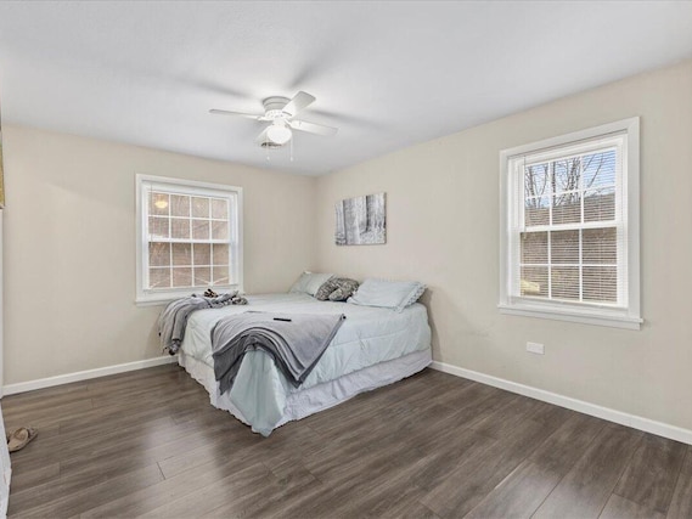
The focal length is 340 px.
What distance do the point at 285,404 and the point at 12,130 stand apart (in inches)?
137

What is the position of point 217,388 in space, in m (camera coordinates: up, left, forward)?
(-1.04, 1.04, 2.69)

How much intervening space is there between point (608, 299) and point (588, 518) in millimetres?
1624

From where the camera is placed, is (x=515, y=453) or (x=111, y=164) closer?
(x=515, y=453)

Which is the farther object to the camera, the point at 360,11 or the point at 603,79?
the point at 603,79

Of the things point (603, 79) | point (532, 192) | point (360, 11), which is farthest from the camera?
point (532, 192)

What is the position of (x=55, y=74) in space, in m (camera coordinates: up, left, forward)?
(1.27, 2.00, 2.24)

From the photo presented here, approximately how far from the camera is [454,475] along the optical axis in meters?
1.94

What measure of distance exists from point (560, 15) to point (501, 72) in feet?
1.79

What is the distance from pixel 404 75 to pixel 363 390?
256 centimetres

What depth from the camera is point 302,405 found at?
2.58 metres

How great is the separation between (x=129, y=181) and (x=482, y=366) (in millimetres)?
4163

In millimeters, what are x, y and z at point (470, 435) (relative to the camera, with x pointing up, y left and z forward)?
(-1210, -844, 2375)

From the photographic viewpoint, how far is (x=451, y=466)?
2.03 meters

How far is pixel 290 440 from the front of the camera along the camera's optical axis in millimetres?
2246

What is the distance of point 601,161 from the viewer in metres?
2.73

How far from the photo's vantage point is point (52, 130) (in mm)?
3154

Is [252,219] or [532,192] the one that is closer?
[532,192]

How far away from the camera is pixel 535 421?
260 cm

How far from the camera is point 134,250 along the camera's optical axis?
3.66 meters

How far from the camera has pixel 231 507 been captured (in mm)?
1650

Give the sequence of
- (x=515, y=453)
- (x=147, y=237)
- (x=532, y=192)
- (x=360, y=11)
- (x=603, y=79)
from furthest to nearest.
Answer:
(x=147, y=237)
(x=532, y=192)
(x=603, y=79)
(x=515, y=453)
(x=360, y=11)

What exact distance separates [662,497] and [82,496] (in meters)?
2.97
